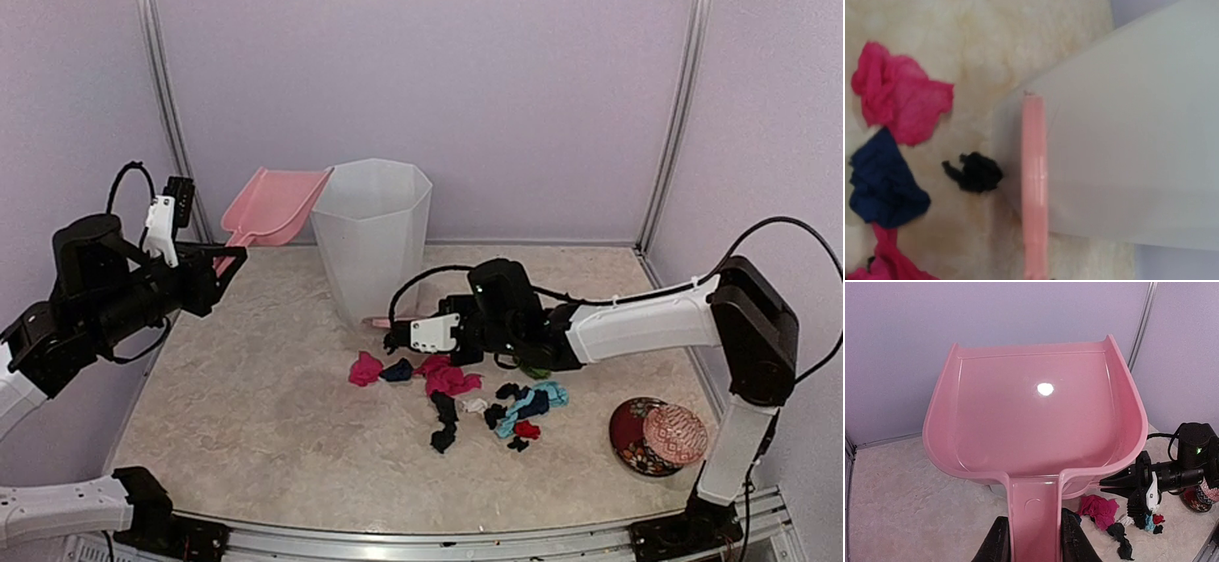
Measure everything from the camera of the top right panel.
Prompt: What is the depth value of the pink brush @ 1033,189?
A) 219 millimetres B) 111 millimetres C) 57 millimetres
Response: B)

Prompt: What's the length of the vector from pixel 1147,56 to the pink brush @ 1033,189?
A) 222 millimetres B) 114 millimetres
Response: B)

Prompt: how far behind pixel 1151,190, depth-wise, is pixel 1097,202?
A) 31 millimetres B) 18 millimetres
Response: A)

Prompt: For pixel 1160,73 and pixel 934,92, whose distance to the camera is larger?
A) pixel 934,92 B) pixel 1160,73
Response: A)

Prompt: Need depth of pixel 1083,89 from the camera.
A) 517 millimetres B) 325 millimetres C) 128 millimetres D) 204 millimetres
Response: D)

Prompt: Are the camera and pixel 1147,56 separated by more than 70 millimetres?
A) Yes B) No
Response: A)

